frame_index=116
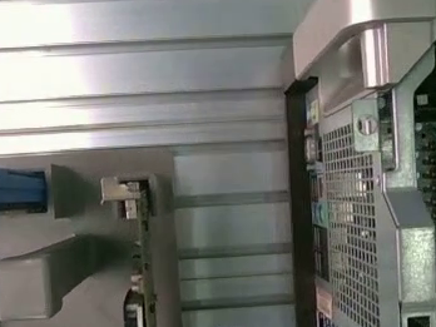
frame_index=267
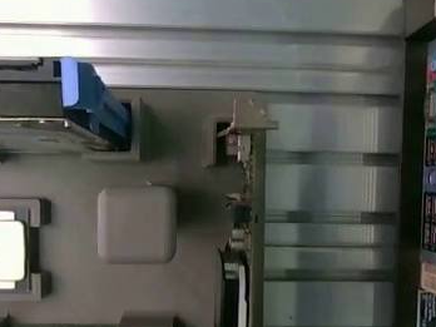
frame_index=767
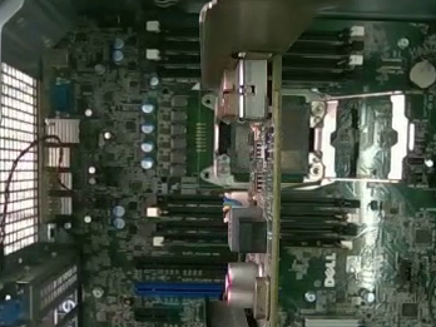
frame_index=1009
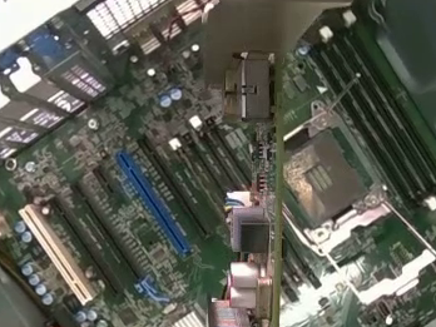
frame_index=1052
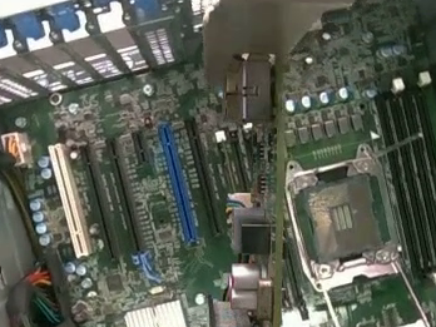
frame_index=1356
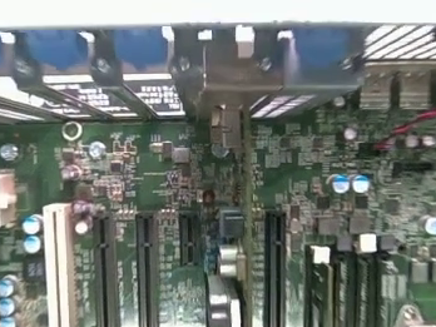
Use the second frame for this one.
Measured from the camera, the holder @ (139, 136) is 28.6 cm away.
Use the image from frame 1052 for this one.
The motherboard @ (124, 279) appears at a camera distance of 37.2 cm.
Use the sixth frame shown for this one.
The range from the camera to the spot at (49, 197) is 23.2 cm.
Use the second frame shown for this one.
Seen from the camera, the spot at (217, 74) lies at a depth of 33.2 cm.
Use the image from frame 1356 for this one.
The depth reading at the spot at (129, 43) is 11.4 cm.
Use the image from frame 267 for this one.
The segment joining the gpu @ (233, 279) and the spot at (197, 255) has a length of 7.6 cm.
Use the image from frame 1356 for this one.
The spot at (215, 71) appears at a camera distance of 12.9 cm.
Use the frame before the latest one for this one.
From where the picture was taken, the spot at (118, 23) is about 27.3 cm away.
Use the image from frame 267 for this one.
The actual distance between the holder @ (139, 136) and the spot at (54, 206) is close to 8.0 cm.
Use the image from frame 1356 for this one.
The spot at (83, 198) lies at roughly 23.3 cm from the camera.
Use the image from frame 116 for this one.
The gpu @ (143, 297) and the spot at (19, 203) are 9.2 cm apart.
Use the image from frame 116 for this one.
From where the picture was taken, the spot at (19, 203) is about 28.6 cm away.
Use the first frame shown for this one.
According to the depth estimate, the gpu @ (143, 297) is 29.5 cm from the camera.
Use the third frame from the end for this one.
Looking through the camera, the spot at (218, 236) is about 37.3 cm away.
